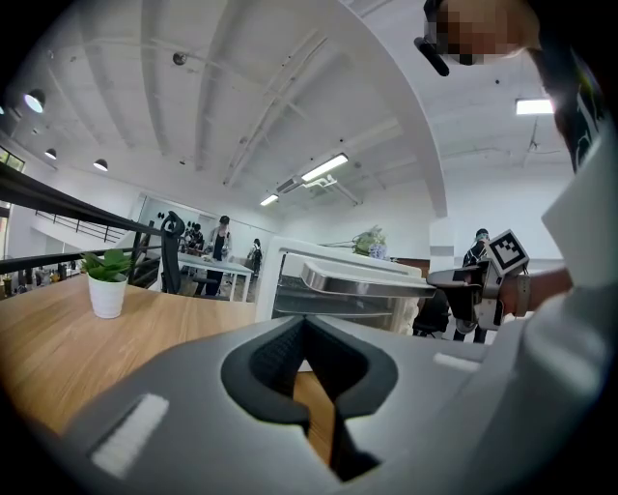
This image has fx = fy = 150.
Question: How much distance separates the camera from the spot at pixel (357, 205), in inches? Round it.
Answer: 147

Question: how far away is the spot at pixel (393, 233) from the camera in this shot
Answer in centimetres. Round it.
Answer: 289

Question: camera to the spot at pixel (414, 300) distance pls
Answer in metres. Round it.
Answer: 0.33

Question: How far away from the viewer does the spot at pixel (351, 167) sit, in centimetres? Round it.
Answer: 300

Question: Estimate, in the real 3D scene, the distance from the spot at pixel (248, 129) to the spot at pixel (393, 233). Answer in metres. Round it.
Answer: 3.84

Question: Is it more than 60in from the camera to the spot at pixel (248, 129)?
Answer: yes

